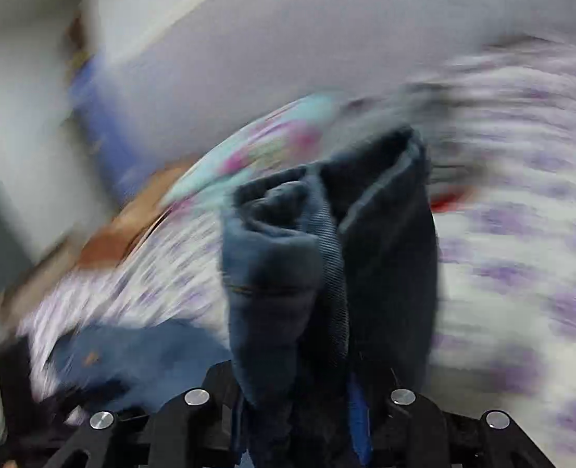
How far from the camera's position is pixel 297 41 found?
0.837 m

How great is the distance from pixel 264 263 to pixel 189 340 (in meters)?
0.295

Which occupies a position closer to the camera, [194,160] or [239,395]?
[239,395]

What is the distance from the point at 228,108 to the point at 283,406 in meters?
1.129

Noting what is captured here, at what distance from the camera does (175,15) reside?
0.908 m

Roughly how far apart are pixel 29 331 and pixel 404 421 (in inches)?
42.20

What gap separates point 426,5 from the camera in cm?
59.9

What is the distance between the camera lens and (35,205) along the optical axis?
4.732ft

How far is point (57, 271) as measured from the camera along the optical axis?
1.436m

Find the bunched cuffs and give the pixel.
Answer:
(329, 277)

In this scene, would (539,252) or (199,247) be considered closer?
(539,252)

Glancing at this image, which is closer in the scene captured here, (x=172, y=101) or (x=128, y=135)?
(x=172, y=101)

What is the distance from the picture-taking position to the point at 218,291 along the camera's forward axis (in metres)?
0.430

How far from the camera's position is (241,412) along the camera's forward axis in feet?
0.255

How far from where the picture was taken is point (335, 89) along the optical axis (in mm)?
887

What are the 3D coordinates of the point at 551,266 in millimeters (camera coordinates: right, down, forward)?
(232, 24, 211)

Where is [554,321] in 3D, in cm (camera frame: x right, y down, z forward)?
(19.9, 6.2, 17.2)

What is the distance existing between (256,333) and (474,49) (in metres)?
0.846
